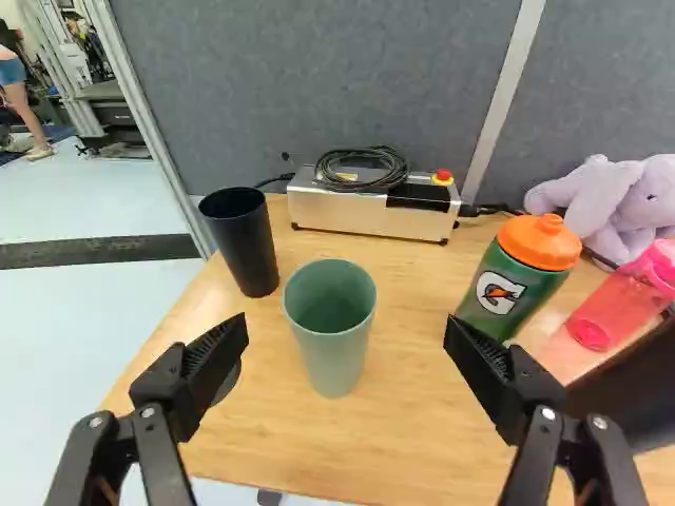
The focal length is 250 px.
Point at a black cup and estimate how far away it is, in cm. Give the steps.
Location: (245, 202)
Endpoints: (225, 189), (275, 289)
Size in pixels = √((275 − 225)² + (289 − 189)²) = 112 px
True size ≈ 17.6 cm
Distance from the camera = focal length × true size / size in pixels = 250 × 17.6 / 112 = 39.3 cm
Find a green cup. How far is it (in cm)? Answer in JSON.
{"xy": [329, 294], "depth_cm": 29.2}
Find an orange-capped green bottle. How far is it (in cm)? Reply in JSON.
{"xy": [531, 257], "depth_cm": 22.7}
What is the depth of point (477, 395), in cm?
13.9
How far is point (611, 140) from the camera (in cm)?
55.3
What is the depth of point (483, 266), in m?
0.276
